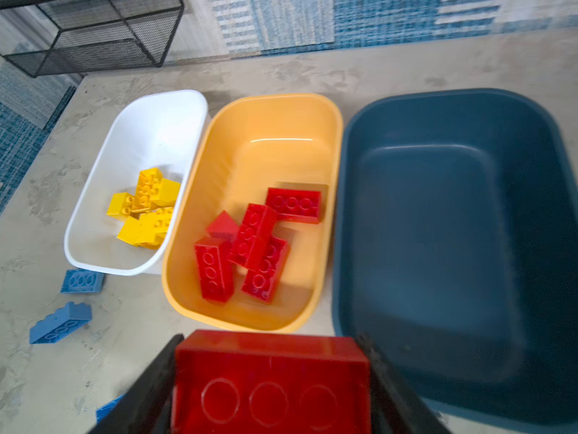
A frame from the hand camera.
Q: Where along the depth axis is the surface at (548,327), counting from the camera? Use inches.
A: Looks like 8 inches.
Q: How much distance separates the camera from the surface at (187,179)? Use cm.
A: 28 centimetres or so.
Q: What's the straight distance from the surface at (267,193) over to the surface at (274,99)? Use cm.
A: It comes to 11 centimetres.
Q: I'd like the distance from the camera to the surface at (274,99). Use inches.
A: 12 inches or so.
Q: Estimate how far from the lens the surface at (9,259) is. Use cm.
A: That's 38 centimetres.
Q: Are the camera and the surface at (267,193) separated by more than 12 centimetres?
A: yep
